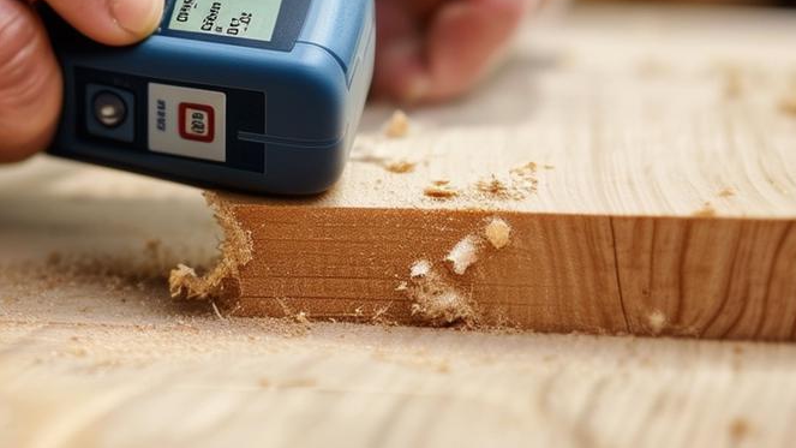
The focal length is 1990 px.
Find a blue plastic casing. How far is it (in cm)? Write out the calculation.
Pixel: (247, 73)
Opposite edges: (64, 102), (371, 51)
Apparent size = √((371 - 64)² + (102 - 51)²) = 311 px
Physical size ≈ 7.5 cm
Distance from the camera = focal length · physical size / apparent size = 1990 · 7.5 / 311 = 48.0 cm
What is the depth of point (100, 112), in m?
0.497
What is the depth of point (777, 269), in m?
0.447
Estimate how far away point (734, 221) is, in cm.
44.7
